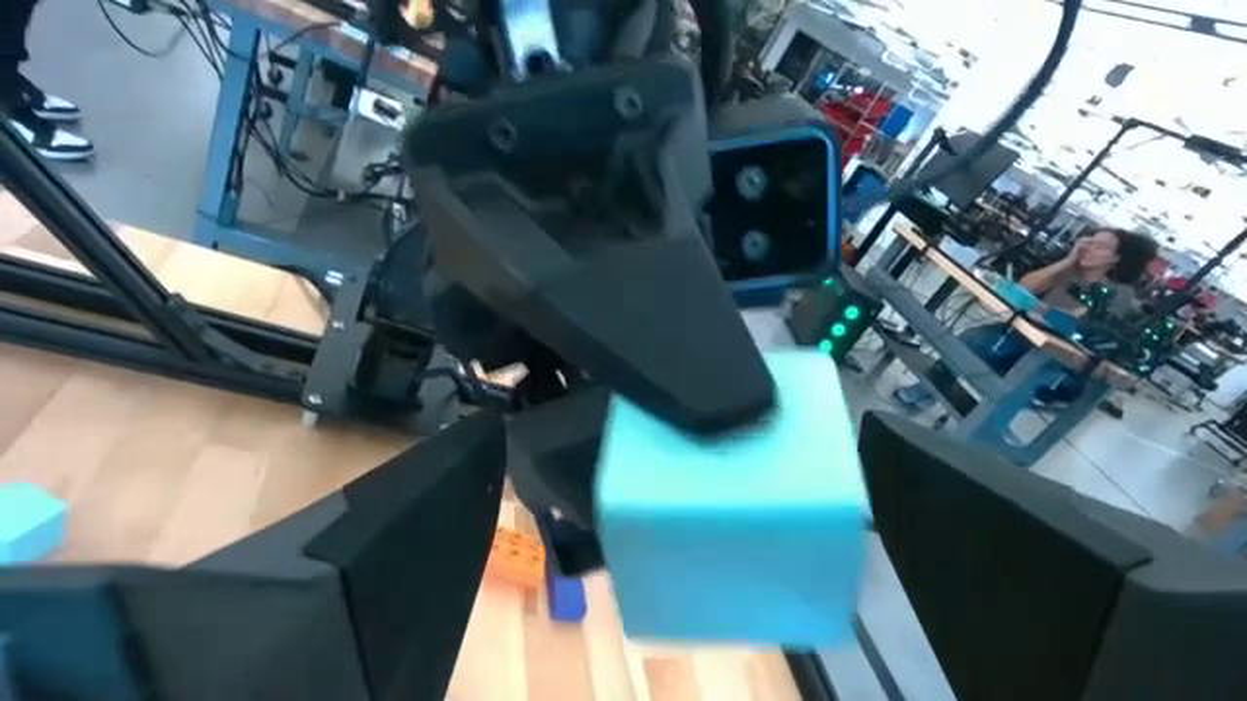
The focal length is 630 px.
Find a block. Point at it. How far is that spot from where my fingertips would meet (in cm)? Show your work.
Where the fingertips would meet: at (682, 450), depth ≈ 10.9 cm
Block: at (733, 513), depth ≈ 8.4 cm
Ahead = object depth − fingertip depth = 8.4 − 10.9 = -2.5 cm
Right of the fingertips ≈ 0.5 cm
Down from the fingertips ≈ 0.4 cm
Straight-line distance = √(ahead² + right² + down²) = √((-2.5)² + 0.5² + 0.4²) = 2.6 cm
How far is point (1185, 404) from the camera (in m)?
3.659
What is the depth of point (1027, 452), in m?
3.374
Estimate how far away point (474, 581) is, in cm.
9.2
